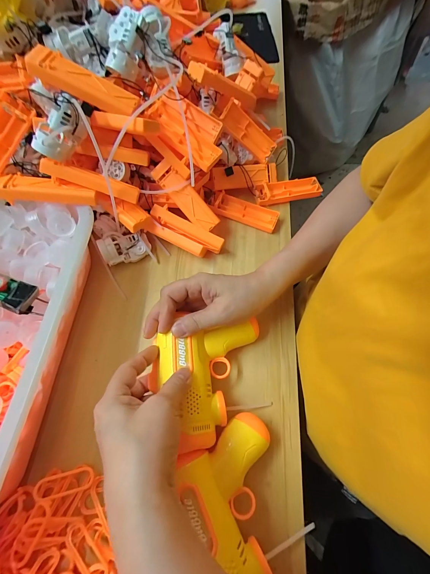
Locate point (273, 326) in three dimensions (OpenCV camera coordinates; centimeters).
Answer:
(7.5, 5.1, 33.4)

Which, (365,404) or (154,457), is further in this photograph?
(365,404)

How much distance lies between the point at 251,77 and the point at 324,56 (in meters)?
0.79

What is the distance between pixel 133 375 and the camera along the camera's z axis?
0.24 meters

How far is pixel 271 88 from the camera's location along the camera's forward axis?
0.52 metres

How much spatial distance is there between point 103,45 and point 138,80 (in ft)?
0.17

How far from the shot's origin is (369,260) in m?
0.21

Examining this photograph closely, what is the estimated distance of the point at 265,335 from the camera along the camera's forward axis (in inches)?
12.95

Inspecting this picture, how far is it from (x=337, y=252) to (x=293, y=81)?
40.02 inches

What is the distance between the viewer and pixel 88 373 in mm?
360

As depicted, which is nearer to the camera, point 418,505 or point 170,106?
point 418,505

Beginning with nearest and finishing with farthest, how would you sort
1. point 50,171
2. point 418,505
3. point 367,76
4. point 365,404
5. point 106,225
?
point 418,505 → point 365,404 → point 50,171 → point 106,225 → point 367,76

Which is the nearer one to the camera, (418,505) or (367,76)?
(418,505)

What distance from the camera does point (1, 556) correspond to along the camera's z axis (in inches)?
9.38

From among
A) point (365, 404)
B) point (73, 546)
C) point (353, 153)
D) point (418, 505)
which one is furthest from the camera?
point (353, 153)

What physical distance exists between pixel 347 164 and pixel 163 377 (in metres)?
1.59

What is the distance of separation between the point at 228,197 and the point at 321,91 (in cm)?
96.9

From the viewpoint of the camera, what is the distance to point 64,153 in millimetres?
292

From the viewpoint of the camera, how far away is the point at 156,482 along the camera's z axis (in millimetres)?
161

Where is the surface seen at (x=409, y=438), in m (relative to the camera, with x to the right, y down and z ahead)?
(0.130, 0.101, 0.173)

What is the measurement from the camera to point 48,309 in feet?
0.95

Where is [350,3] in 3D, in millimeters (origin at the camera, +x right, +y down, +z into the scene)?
(422, -881, 806)
